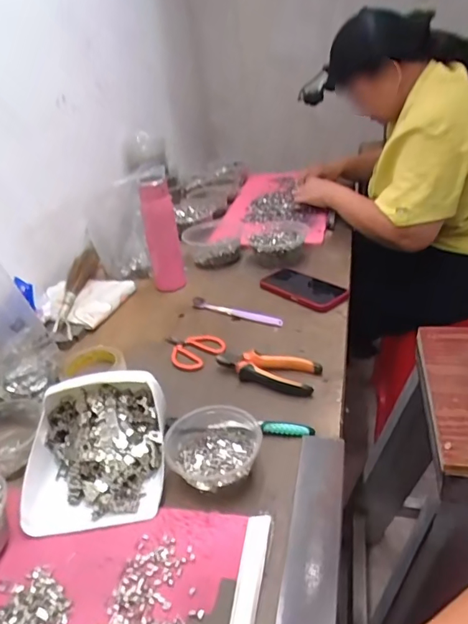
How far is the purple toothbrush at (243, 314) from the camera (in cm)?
84.8
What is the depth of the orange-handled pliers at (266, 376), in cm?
68.8
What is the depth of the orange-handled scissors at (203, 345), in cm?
76.2
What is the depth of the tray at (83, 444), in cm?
54.9
